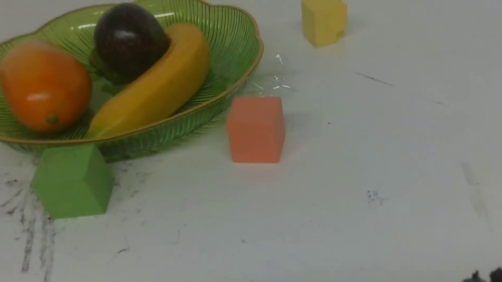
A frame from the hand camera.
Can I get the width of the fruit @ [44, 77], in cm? 7.5 cm
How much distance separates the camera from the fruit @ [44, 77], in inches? 14.1 in
